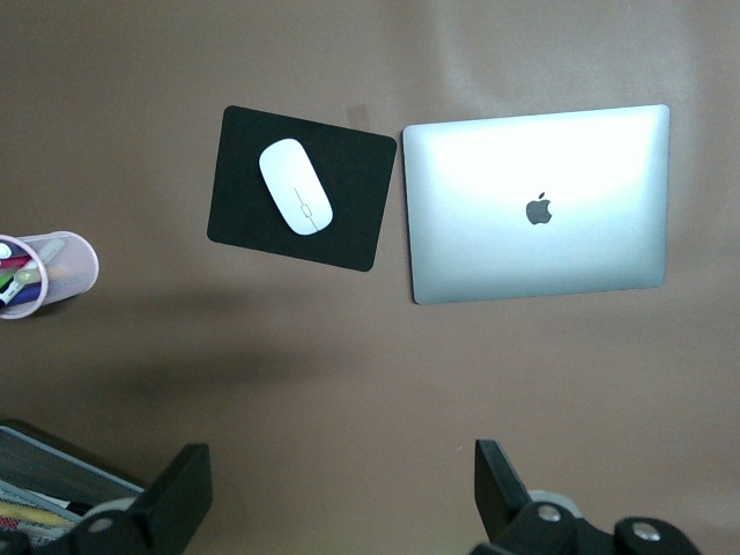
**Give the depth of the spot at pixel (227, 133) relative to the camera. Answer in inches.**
20.6 in

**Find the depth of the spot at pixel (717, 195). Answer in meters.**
0.518 m

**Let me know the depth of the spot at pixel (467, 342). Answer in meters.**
0.561 m

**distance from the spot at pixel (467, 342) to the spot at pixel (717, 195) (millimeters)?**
337 mm

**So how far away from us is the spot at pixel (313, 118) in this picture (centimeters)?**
51.8 cm

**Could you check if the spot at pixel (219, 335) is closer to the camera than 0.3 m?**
no

